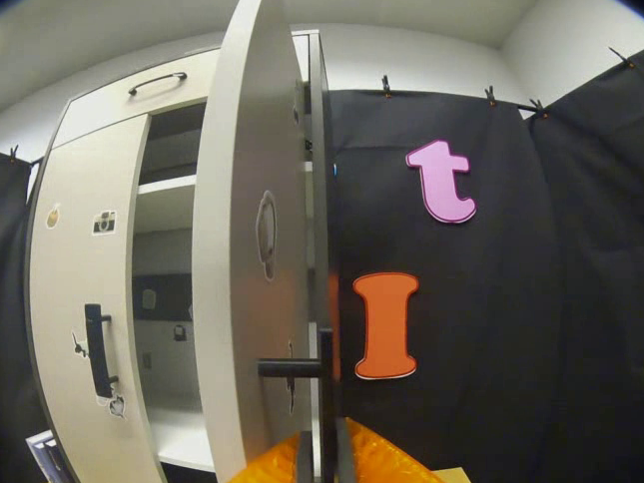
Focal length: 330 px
<question>What's the depth of the spot at (511, 123) in this frame?</question>
<answer>I'd estimate 35.7 inches.</answer>
<question>Range to the spot at (125, 274)?</question>
<answer>Somewhere near 14.7 inches.</answer>
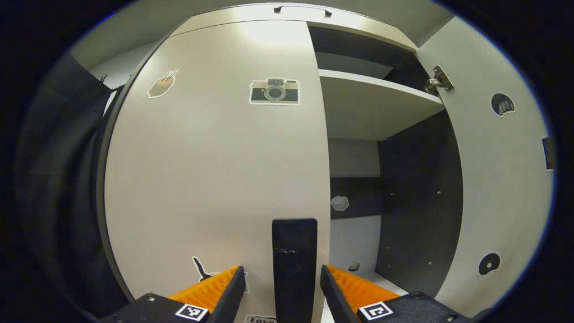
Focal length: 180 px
<question>What's the depth of the spot at (170, 274) in this frame?</question>
<answer>I'd estimate 4.8 inches.</answer>
<question>Range to the spot at (193, 262)?</question>
<answer>Somewhere near 5.1 inches.</answer>
